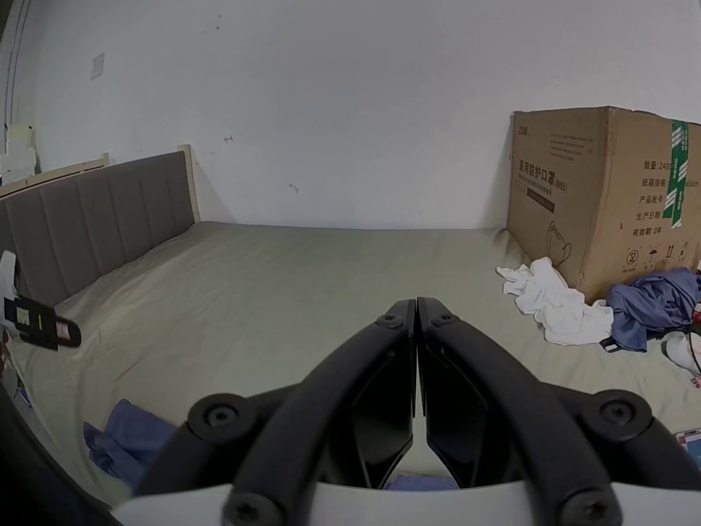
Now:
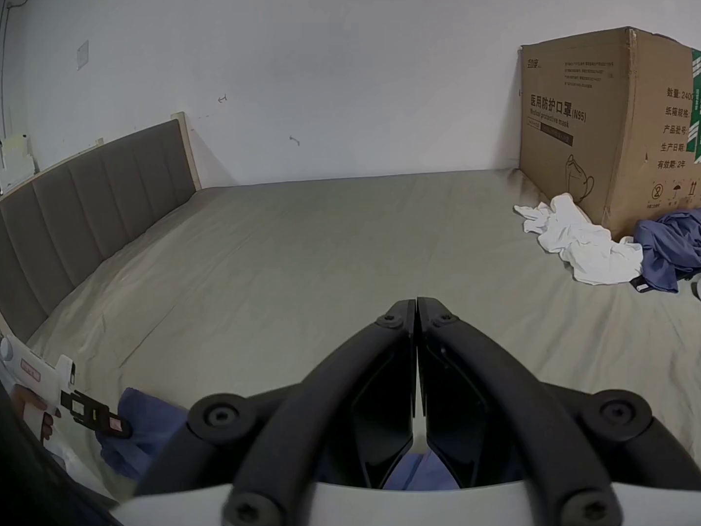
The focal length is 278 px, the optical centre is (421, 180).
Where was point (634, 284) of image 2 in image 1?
[603, 345]
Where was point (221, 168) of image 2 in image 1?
[222, 205]
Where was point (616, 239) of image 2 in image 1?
[589, 302]
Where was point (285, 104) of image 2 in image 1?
[288, 152]
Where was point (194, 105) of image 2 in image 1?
[200, 140]
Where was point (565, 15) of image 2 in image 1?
[557, 81]
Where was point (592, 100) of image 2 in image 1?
[573, 172]
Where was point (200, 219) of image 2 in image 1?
[198, 252]
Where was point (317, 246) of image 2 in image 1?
[310, 293]
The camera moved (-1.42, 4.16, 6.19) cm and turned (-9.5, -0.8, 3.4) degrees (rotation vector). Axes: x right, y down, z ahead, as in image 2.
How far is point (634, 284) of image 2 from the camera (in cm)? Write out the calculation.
Match in image 1: (603, 345)
Lens distortion: too large to triangulate
Estimated depth ≈ 43.1 cm
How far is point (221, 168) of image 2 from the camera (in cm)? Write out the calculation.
Match in image 1: (222, 205)
Lens distortion: too large to triangulate
Estimated depth ≈ 110.7 cm
